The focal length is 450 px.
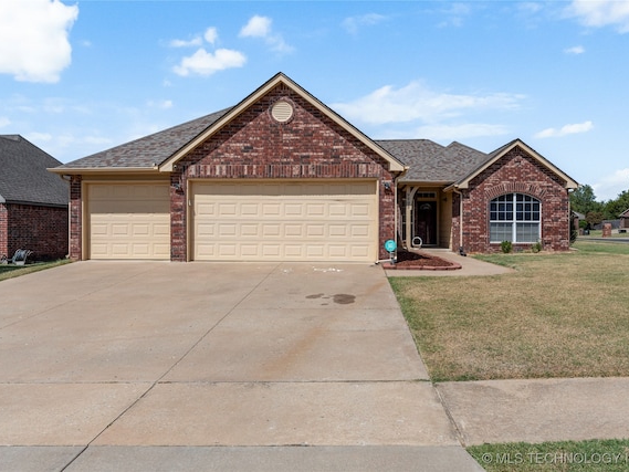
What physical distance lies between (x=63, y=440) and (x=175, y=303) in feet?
17.1

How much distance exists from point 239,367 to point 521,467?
10.7 ft

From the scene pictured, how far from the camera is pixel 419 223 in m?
22.4

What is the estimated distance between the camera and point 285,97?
14565mm

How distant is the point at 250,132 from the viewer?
14.7m

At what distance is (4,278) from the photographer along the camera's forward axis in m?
12.3

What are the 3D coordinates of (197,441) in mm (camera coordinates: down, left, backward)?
(1656, 942, -3673)

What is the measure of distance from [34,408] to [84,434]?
94 centimetres

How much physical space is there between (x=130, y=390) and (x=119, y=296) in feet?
17.7

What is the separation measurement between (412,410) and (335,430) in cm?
79

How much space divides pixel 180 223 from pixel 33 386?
10164mm

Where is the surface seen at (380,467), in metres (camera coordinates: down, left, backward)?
(1.65, -0.48, -3.21)

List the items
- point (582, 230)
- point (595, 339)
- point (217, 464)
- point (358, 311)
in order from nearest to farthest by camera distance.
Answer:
point (217, 464) < point (595, 339) < point (358, 311) < point (582, 230)

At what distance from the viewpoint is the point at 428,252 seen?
734 inches

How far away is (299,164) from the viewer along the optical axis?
1452cm

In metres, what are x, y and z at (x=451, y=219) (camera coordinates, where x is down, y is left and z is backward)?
(-0.74, -6.07, -19.76)

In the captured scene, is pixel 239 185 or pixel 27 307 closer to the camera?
pixel 27 307

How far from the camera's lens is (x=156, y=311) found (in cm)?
834

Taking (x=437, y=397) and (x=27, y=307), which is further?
(x=27, y=307)

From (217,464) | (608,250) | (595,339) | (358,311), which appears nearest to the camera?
(217,464)

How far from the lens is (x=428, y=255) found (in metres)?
16.0

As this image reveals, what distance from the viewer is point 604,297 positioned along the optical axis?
845 centimetres
